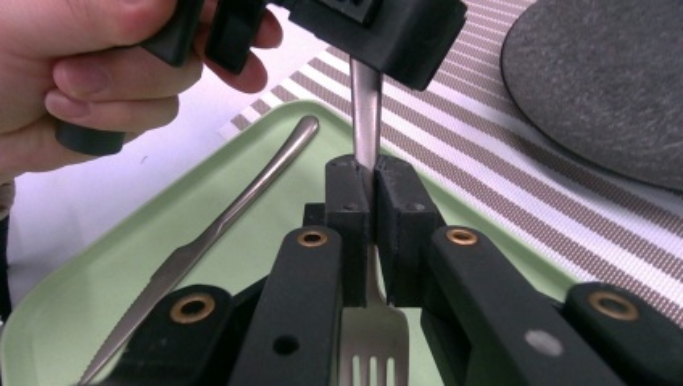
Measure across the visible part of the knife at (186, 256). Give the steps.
Real size ≈ 21.2 cm
Opposite edges: (96, 354), (315, 118)
Size in the image = √((315 - 96)² + (354 - 118)²) = 322 px
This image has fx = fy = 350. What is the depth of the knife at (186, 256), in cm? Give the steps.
Depth = focal length × real size / size in the image = 350 × 21.2 / 322 = 23.0 cm
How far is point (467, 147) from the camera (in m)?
0.235
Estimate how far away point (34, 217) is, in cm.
29.6
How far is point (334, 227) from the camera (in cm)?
8.1
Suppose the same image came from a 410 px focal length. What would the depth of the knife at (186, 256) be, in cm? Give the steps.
Depth = focal length × real size / size in the image = 410 × 21.2 / 322 = 27.0 cm
